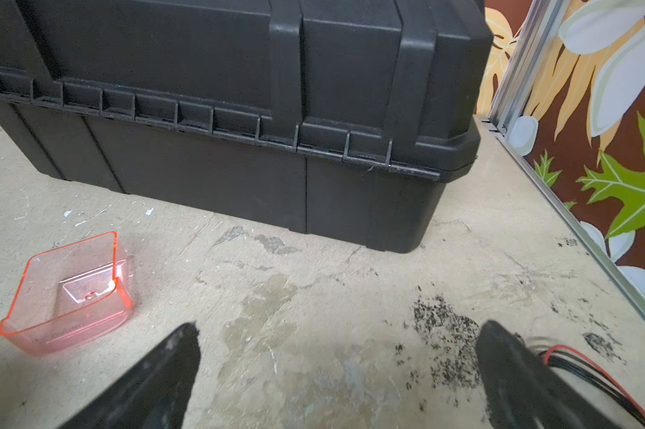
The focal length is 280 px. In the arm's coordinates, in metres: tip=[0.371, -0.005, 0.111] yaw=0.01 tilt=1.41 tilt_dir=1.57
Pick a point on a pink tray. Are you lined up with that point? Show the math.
Pink tray: at (70, 274)
Spot straight below the gripper: below the image
Gap right in the image: about -0.199 m
Gap up in the image: about 0.086 m
Image right, in the arm's axes = (cos(yaw), sin(yaw)) = (cos(0.01), sin(0.01)) = (1.000, 0.010)
Image up, in the arm's axes = (-sin(yaw), cos(yaw)) = (-0.010, 1.000)
Move = gap right * image right + gap up * image up = -0.199 * (1.000, 0.010) + 0.086 * (-0.010, 1.000) = (-0.200, 0.084) m
Target = tip + move = (0.371, -0.005) + (-0.200, 0.084) = (0.171, 0.079) m
Length of the move = sqrt((-0.200)^2 + 0.084^2) = 0.217 m
Lined up (within 0.02 m)? 0.217 >= 0.02, so no
